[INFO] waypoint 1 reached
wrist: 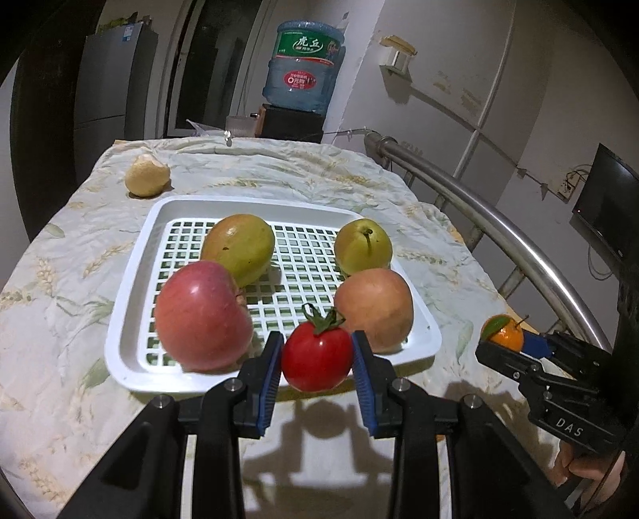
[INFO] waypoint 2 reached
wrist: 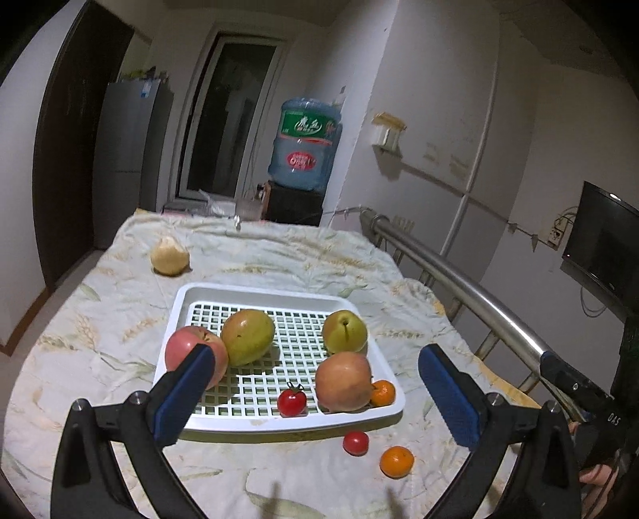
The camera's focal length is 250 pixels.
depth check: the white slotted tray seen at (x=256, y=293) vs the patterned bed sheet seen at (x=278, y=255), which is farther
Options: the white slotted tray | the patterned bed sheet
the patterned bed sheet
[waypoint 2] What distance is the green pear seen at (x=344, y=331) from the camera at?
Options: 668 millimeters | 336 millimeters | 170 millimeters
336 millimeters
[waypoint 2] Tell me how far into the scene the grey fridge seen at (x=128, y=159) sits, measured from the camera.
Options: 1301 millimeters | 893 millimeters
1301 millimeters
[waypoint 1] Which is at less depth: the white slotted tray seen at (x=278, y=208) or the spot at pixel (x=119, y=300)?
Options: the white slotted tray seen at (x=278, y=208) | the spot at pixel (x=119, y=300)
the spot at pixel (x=119, y=300)
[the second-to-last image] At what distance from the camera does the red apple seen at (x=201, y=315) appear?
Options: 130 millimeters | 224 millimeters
130 millimeters
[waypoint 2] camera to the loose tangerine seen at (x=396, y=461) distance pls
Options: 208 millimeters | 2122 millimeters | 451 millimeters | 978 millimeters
208 millimeters
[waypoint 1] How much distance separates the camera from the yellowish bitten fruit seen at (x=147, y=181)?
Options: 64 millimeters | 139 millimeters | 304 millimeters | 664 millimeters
304 millimeters
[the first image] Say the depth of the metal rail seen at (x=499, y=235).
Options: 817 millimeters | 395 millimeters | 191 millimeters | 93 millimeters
395 millimeters
